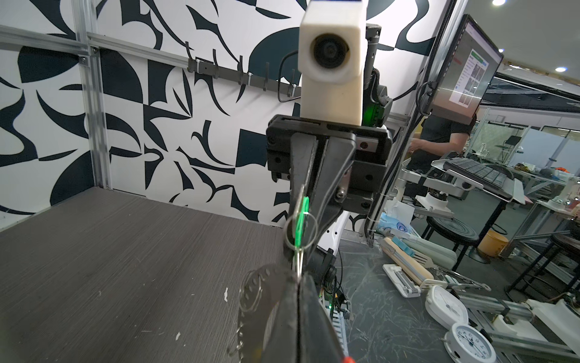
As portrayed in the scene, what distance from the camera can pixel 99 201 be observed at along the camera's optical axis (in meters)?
0.655

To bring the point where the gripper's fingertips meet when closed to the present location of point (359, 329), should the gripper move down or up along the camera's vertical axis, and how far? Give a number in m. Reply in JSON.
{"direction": "down", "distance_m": 0.286}

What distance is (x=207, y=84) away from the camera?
651 millimetres

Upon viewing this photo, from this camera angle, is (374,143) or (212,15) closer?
(374,143)

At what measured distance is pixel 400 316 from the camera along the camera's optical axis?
0.524 m

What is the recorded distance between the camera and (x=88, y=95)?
646 millimetres

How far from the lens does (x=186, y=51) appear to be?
2.034 ft

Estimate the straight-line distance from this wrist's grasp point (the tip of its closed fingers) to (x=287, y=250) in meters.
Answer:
0.018

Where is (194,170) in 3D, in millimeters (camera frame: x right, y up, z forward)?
(-382, 12, 749)

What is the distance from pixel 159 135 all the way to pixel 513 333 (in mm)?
1187

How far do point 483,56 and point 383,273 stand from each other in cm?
65.3

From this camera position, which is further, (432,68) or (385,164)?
(432,68)

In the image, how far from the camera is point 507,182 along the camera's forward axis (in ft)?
1.830

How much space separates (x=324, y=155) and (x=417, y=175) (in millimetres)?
687

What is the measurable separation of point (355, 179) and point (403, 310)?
0.551 m

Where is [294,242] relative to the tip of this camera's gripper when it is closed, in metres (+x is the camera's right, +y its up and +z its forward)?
(0.000, 0.020, 0.004)

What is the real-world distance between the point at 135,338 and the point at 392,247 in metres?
0.695

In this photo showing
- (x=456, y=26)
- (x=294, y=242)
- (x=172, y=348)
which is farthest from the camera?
(x=456, y=26)

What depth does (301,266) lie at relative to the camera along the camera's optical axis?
10.6 cm

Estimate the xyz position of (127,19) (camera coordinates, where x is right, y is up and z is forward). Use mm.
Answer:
(-503, 424, 597)

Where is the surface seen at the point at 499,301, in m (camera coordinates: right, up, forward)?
(0.622, -0.368, 0.623)

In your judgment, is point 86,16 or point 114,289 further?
point 86,16

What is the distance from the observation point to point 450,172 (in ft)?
1.699

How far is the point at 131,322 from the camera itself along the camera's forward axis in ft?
1.262

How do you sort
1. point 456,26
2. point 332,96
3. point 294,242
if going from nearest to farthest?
point 294,242
point 332,96
point 456,26

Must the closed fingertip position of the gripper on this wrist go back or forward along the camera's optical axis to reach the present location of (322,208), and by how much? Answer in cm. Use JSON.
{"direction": "forward", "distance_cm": 2.7}

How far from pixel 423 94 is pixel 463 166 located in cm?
20.7
